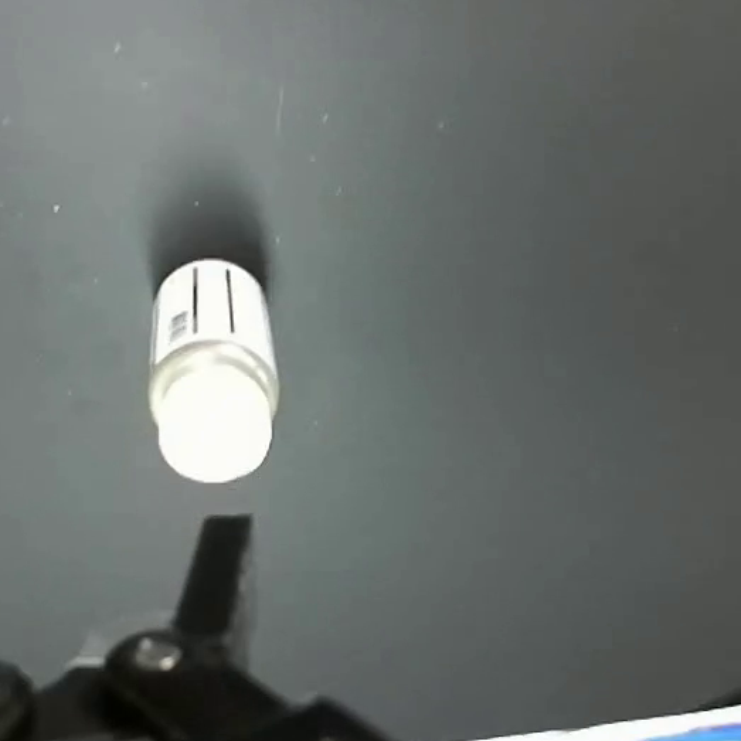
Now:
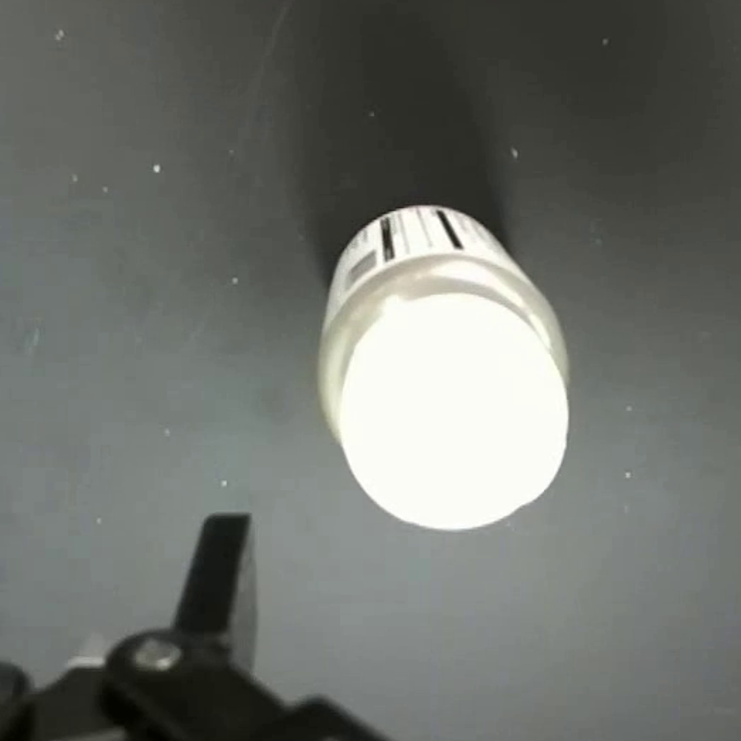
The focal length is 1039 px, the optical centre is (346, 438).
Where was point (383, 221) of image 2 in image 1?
[195, 274]
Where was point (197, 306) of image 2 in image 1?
[69, 290]
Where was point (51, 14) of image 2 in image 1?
[1, 105]
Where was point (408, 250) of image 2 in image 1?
[206, 327]
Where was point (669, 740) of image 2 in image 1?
[318, 571]
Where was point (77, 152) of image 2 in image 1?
[5, 188]
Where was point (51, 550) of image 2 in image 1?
out of view
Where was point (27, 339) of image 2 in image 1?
out of view
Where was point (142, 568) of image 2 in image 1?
[7, 437]
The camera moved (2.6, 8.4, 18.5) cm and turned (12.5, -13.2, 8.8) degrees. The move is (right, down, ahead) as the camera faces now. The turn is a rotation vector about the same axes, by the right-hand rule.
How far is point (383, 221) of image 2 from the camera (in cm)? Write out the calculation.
In image 1: (195, 274)
Lens distortion: small
Without the rotation = (195, 274) rotated by (-12.5, 13.2, -8.8) degrees = (430, 509)
Shift in y = 509 - 221 = 288 px
Pixels from centre = 509 - 438 = 71 px
Depth = (focal length × move down - pixels from centre × move ahead) / shift = (1039 × 8.4 - 71 × 18.5) / 288 = (8727.6 - 1313.5) / 288 = 7414.1 / 288 = 25.7 cm
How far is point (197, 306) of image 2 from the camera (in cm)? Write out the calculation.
In image 1: (69, 290)
Lens distortion: small
Without the rotation = (69, 290) rotated by (-12.5, 13.2, -8.8) degrees = (314, 543)
Shift in y = 543 - 306 = 237 px
Pixels from centre = 543 - 438 = 105 px
Depth = (focal length × move down - pixels from centre × move ahead) / shift = (1039 × 8.4 - 105 × 18.5) / 237 = (8727.6 - 1942.5) / 237 = 6785.1 / 237 = 28.6 cm
